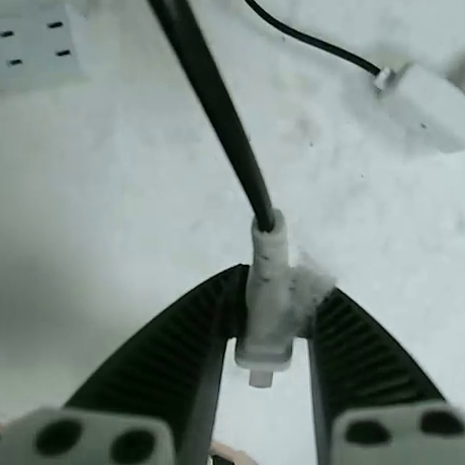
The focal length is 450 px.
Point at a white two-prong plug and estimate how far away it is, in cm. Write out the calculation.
Location: (266, 251)
Opposite edges: (245, 295), (319, 305)
Apparent size = √((319 − 245)² + (305 − 295)²) = 75 px
Physical size ≈ 2.0 cm
Distance from the camera = focal length × physical size ÷ apparent size = 450 × 2.0 ÷ 75 = 12.0 cm
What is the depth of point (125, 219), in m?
0.235
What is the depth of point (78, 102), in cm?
22.2
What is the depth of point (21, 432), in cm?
7.2
